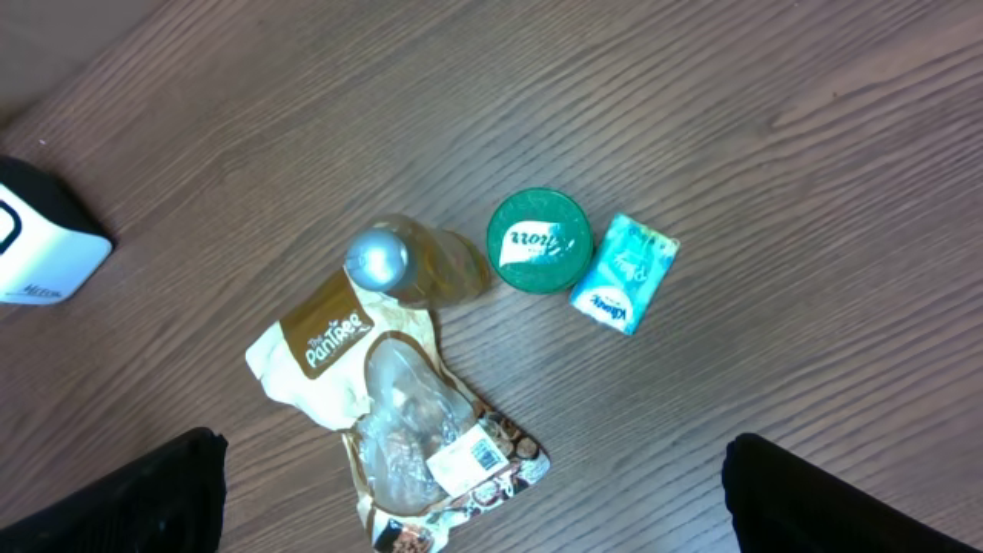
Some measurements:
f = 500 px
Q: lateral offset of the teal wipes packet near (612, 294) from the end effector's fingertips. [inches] 3.4 to the right
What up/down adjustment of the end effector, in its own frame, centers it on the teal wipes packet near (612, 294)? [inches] 3.4 down
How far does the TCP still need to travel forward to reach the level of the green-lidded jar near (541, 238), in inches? 8.2
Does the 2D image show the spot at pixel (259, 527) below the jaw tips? Yes.
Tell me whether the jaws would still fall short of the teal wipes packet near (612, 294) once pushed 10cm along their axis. Yes.
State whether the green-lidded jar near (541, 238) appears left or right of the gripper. right
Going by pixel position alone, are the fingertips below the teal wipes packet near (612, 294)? Yes.
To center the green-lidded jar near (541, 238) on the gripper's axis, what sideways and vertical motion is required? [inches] 1.2 to the right, then 1.3 down
